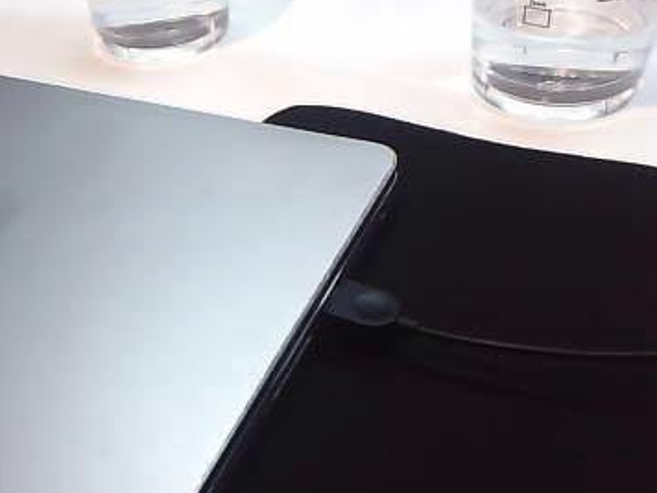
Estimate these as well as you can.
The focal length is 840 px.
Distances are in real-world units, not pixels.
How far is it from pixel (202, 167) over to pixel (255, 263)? 5.4cm
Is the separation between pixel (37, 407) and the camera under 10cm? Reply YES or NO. NO
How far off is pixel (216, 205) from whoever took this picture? 26.7cm
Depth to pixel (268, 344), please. 22.2cm
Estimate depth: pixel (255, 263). 24.6cm
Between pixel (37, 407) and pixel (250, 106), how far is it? 19.0cm
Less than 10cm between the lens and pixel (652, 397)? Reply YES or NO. NO
